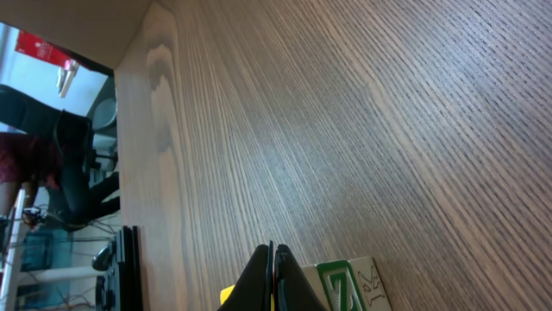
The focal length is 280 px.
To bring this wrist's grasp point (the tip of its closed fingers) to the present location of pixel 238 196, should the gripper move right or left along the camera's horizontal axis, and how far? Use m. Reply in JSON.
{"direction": "left", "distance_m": 0.032}

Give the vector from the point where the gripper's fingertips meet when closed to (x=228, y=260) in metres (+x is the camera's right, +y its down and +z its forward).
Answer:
(-0.039, 0.060, 0.154)

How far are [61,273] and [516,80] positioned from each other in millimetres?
1642

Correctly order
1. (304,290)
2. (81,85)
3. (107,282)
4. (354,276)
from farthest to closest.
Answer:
(81,85), (107,282), (354,276), (304,290)

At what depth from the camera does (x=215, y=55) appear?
0.33 m

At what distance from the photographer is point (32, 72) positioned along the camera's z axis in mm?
1986

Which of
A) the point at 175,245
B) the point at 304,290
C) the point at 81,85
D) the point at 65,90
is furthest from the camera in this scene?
the point at 81,85

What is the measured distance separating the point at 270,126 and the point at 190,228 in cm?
14.7

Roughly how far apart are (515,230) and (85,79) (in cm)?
263.5

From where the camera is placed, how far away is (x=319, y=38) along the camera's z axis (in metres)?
0.22

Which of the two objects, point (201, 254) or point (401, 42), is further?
point (201, 254)

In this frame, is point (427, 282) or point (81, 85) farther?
point (81, 85)

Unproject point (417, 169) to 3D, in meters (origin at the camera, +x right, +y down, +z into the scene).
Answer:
(0.081, 0.009, 0.156)

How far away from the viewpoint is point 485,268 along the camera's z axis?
5.06 inches

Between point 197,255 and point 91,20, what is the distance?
50.7cm

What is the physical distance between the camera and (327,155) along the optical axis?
7.83 inches

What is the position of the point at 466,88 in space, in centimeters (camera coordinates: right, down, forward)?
(10.2, -3.5, 14.7)

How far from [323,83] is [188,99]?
0.20 m

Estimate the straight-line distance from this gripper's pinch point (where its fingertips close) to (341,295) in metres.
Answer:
0.05

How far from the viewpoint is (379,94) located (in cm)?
18.0

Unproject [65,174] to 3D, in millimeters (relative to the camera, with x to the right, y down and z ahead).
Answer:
(-1295, 127, 1723)

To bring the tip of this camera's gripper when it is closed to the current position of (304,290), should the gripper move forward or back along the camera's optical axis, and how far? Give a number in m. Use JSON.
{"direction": "back", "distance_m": 0.032}

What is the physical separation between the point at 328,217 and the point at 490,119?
10.6 cm

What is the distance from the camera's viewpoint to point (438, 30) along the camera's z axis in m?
0.16

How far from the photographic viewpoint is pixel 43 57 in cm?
161.9

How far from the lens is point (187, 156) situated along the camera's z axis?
1.087 feet

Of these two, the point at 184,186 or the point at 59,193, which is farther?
the point at 59,193
